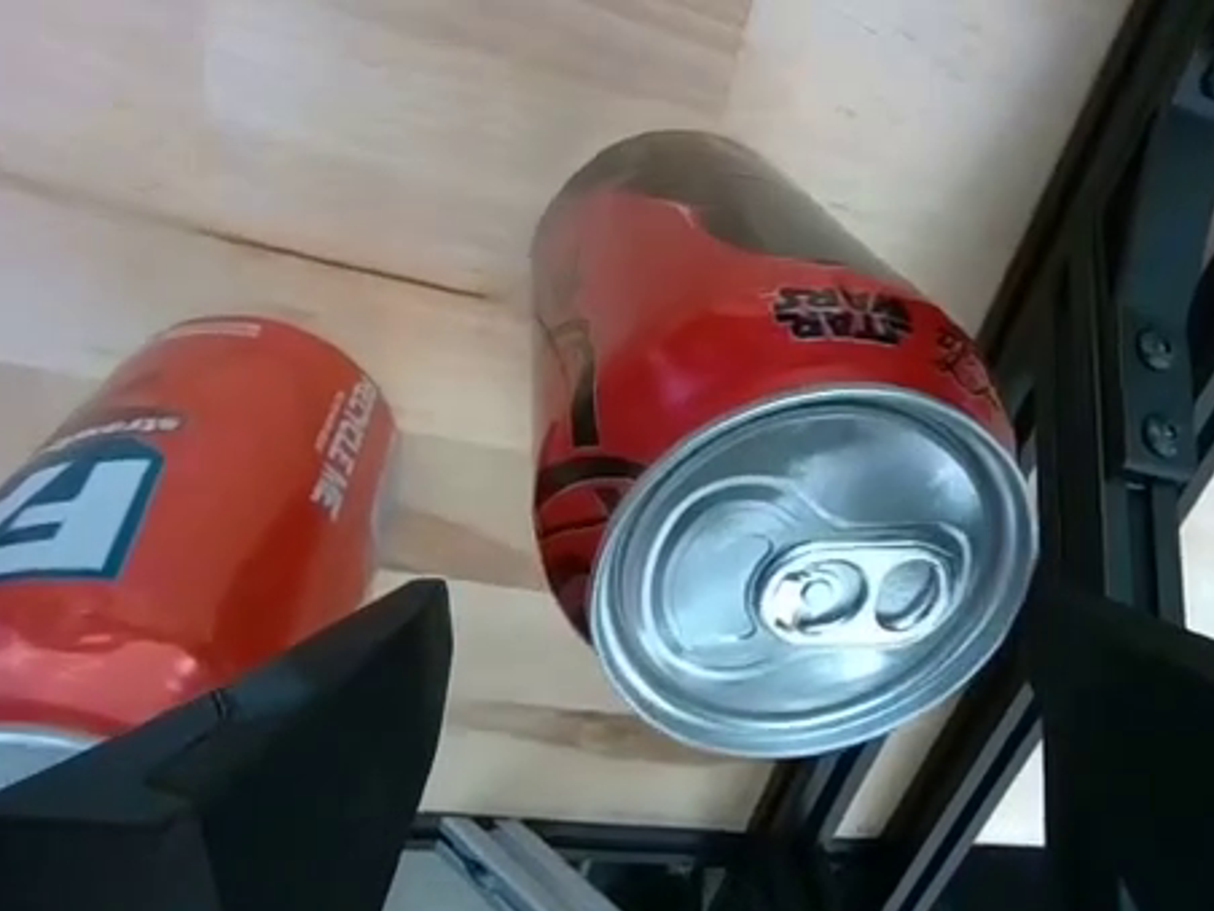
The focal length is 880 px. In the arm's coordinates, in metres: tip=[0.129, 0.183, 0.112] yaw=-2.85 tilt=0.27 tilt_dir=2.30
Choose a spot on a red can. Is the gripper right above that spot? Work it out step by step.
Red can: pixel (785, 514)
Going straight down, the gripper lands at: (761, 625)
Error right in the picture ≈ 0.001 m
Error up in the picture ≈ 0.018 m
Picture right, in the arm's axes = (cos(yaw), sin(yaw)) = (cos(-2.85), sin(-2.85)) = (-0.958, -0.287)
Picture up, in the arm's axes = (-sin(yaw), cos(yaw)) = (0.287, -0.958)
Move = error right × picture right + error up × picture up = 0.001 × (-0.958, -0.287) + 0.018 × (0.287, -0.958) = (0.004, -0.018) m
Goal = tip + move = (0.129, 0.183) + (0.004, -0.018) = (0.133, 0.165) m
Distance to move = √(0.004² + (-0.018)²) = 0.018 m
Lined up (within 0.02 m)? 0.018 < 0.02, so yes
